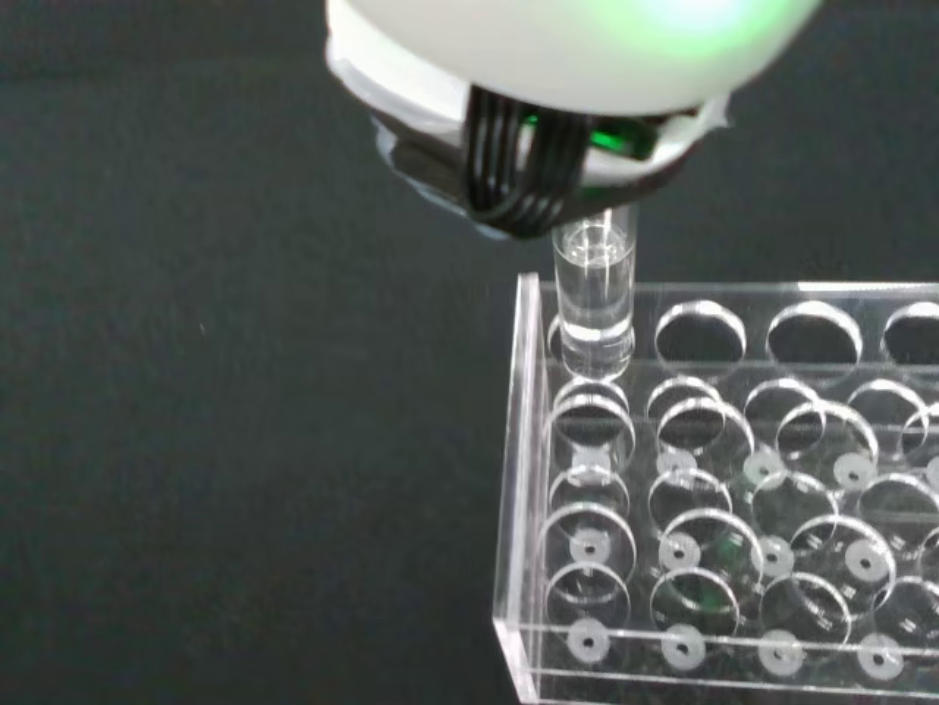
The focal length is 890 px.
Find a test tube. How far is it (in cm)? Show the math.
Location: (593, 294)
Edges: (556, 290), (633, 290)
Apparent span = 633 - 556 = 77 px
True span: about 1.6 cm
Depth = focal length * true span / apparent span = 890 * 1.6 / 77 = 18.5 cm
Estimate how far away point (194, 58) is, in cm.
38.4
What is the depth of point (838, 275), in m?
0.29
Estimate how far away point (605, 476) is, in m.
0.26
